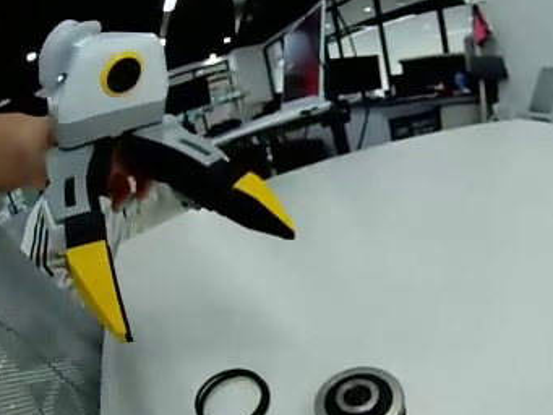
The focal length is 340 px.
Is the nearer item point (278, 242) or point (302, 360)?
point (302, 360)

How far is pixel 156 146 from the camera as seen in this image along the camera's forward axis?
21.4cm

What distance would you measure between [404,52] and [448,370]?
4.16 metres

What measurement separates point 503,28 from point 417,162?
214.1 centimetres

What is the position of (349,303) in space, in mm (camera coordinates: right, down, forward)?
(50, 68, 230)

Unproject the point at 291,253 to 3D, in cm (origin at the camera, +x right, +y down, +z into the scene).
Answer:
(1.4, 4.5, 33.3)

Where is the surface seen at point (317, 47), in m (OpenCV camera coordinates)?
(0.067, -0.347, 0.682)

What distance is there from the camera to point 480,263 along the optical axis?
23.0cm

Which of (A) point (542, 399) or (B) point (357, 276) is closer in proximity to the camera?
(A) point (542, 399)

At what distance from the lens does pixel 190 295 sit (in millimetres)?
306

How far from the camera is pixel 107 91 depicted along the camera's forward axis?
0.600ft

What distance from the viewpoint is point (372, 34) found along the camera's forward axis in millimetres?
3938

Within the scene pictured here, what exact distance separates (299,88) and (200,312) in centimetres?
66.8

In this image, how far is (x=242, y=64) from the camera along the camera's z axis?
5024mm

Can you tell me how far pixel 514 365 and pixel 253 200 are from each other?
0.574 feet

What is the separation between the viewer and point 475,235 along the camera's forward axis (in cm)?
27.3

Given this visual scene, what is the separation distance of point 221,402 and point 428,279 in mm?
169

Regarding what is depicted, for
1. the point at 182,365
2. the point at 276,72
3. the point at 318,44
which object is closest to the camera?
the point at 182,365

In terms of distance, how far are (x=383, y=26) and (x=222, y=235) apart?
4236mm

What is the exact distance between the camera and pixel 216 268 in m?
0.35

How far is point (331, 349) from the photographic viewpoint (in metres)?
0.19

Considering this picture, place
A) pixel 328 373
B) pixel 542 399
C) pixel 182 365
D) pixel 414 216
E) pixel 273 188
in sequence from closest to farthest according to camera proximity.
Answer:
pixel 542 399 → pixel 328 373 → pixel 182 365 → pixel 414 216 → pixel 273 188

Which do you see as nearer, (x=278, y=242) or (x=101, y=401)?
(x=101, y=401)
